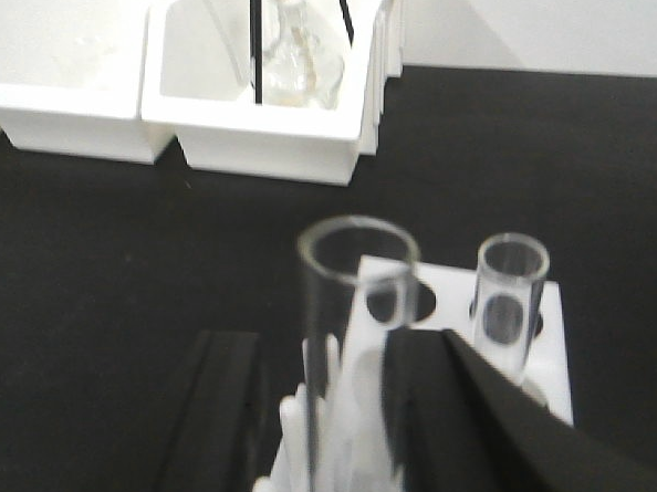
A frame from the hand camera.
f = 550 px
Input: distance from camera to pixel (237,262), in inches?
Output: 13.6 in.
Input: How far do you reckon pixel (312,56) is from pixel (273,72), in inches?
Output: That's roughly 1.5 in.
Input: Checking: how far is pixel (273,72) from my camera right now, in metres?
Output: About 0.421 m.
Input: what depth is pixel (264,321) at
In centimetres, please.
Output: 30.8 cm, roughly.
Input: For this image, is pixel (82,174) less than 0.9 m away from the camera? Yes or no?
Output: yes
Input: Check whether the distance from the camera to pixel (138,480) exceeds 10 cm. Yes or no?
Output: no
